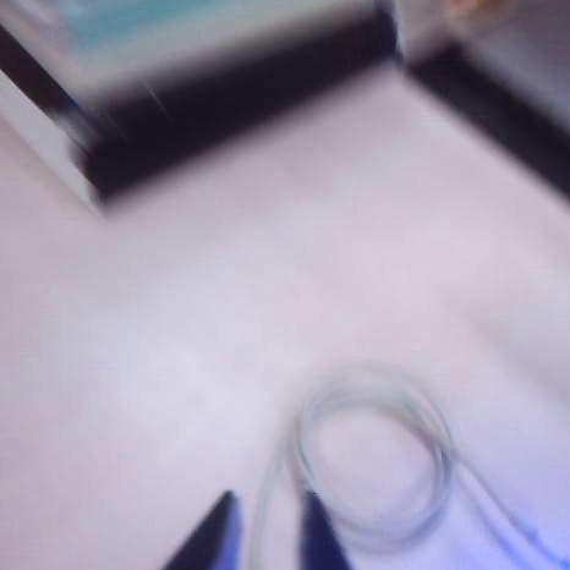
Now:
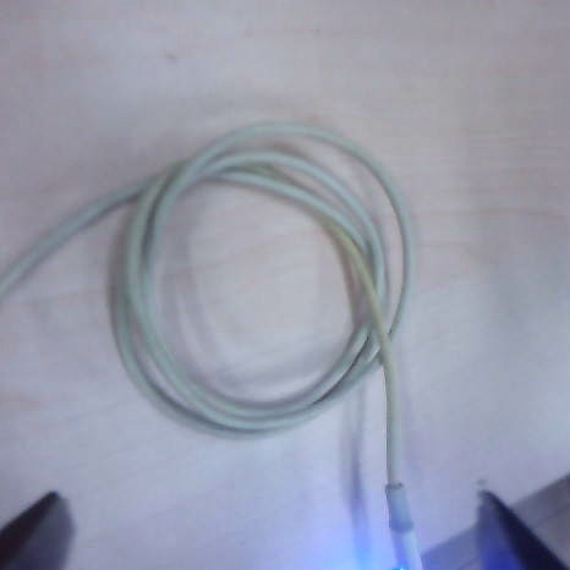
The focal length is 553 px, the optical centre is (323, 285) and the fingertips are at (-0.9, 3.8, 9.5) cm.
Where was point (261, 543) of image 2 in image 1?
out of view
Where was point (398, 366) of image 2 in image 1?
[469, 455]
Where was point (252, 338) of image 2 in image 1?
[381, 488]
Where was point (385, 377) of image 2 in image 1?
[466, 465]
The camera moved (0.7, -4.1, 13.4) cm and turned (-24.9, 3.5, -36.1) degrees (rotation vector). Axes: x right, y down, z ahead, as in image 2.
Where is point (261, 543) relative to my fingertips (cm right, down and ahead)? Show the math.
Match in image 1: out of view, so can't triangulate
Depth ≈ 17.5 cm
Right of the camera = (x - centre x) * depth / focal length = (261 - 323) * 17.5 / 553 = -2.0 cm
Down from the camera = (y - centre y) * depth / focal length = (543 - 285) * 17.5 / 553 = 8.2 cm
Offset = (right, down, depth) - fingertips = (-2.0, 8.2, 17.5) - (-0.9, 3.8, 9.5) = (-1.1, 4.4, 8.0) cm
If I closed now, would that point be between the fingertips? no
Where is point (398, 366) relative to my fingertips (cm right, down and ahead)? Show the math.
Match in image 1: (469, 455)
Lens distortion: small
Without the rotation = (469, 455) rotated by (24.9, -3.5, 36.1) degrees = (380, 263)
Disparity in y = 263 - 366 = -103 px
Pixels from centre = 263 - 285 = -22 px
Depth = (focal length * move down - pixels from centre * move ahead) / disparity = (553 * (-4.1) - (-22) * 13.4) / (-103) = (-2267.3 - (-294.8)) / (-103) = -1972.5 / (-103) = 19.2 cm
Right of the camera = (x - centre x) * depth / focal length = (398 - 323) * 19.2 / 553 = 2.6 cm
Down from the camera = (y - centre y) * depth / focal length = (366 - 285) * 19.2 / 553 = 2.8 cm
Offset = (right, down, depth) - fingertips = (2.6, 2.8, 19.2) - (-0.9, 3.8, 9.5) = (3.5, -1.0, 9.7) cm
If I closed now, would that point be between the fingertips? no
